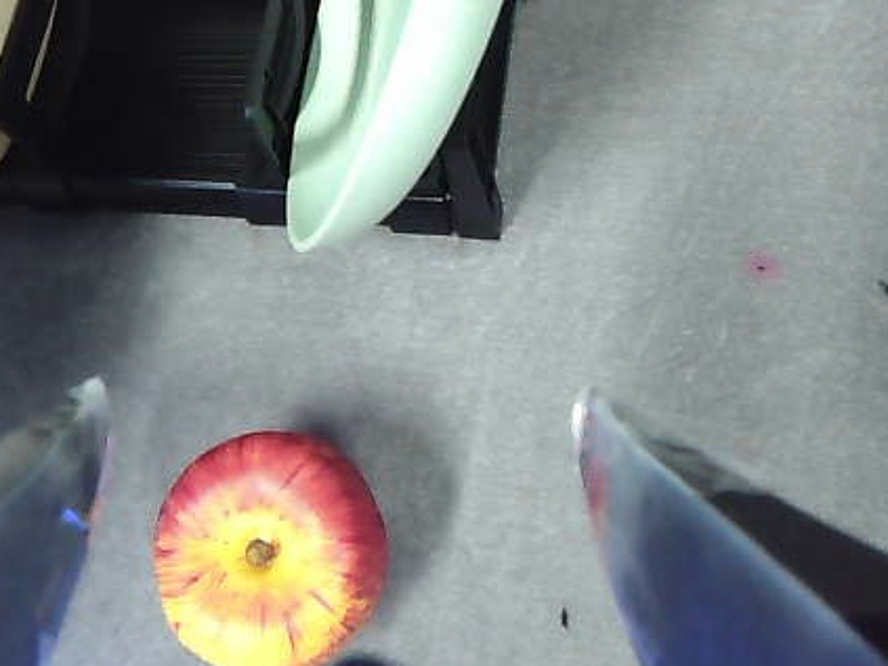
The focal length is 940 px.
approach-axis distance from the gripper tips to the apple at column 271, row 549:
11 centimetres.
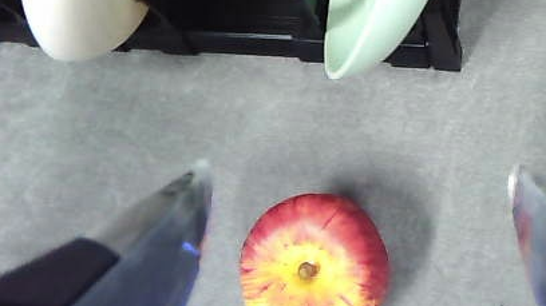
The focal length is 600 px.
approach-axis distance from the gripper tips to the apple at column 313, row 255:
12 centimetres.
